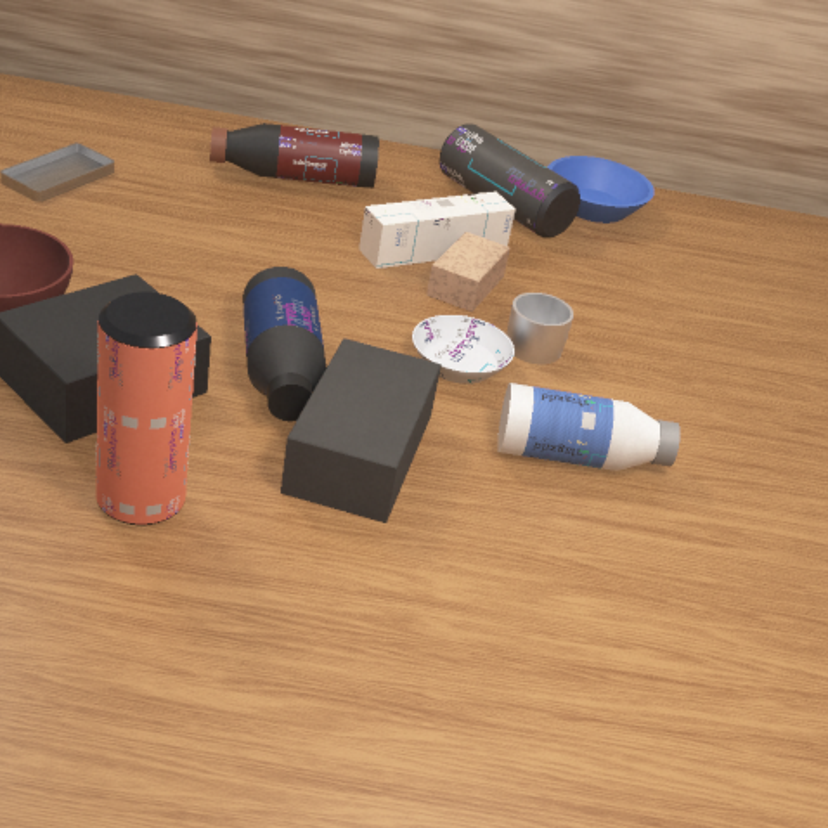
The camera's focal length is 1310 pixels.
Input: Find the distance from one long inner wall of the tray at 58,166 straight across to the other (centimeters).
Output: 4.3
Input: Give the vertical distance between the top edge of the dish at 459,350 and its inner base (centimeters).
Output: 1.4
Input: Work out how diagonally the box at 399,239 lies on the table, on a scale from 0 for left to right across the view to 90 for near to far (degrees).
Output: 28
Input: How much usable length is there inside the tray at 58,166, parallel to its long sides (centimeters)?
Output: 8.5
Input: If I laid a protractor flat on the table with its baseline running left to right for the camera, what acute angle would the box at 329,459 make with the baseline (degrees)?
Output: 76
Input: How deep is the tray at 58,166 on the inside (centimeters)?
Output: 0.8
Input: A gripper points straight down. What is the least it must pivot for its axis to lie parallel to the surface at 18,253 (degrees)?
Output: 25
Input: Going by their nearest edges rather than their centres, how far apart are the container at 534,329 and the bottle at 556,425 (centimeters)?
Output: 8.3
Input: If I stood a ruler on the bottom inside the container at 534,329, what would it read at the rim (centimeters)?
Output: 2.8
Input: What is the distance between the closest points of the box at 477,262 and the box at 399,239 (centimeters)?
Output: 0.6
